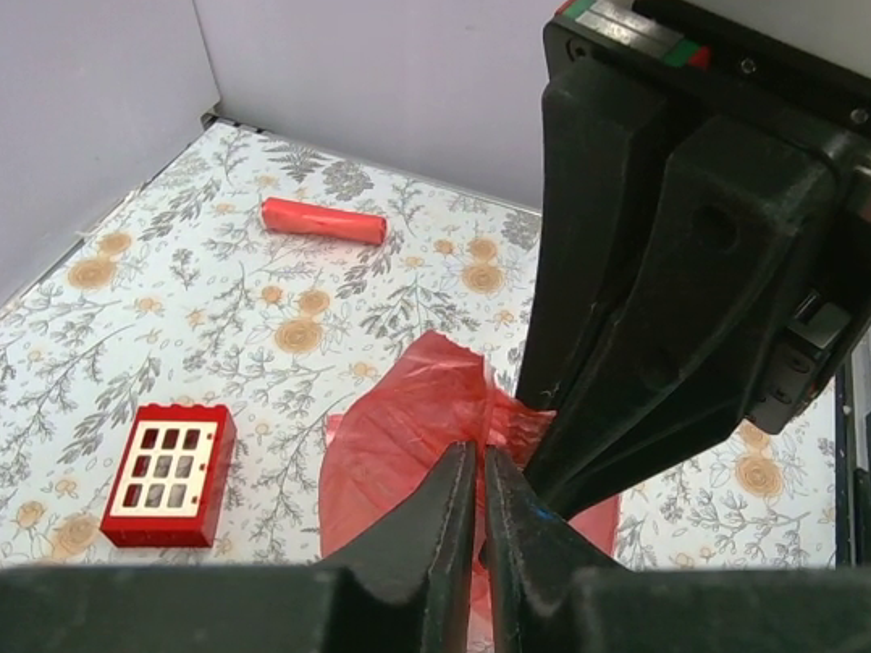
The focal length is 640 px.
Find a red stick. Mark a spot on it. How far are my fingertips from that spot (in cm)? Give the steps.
Where the fingertips would meet: pixel (479, 459), depth: about 14.9 cm
Red stick: pixel (323, 220), depth: about 61.0 cm
Forward = object depth - fingertip depth = 61.0 - 14.9 = 46.1 cm
Right of the fingertips: about -15.4 cm
Down from the fingertips: about -17.4 cm
Total distance = sqrt(forward^2 + right^2 + down^2) = sqrt(46.1^2 + (-15.4)^2 + (-17.4)^2) = 51.6 cm
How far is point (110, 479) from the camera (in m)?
0.457
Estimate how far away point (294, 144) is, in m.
0.708
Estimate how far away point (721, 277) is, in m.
0.105
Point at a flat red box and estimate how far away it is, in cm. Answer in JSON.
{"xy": [172, 474], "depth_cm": 42.8}
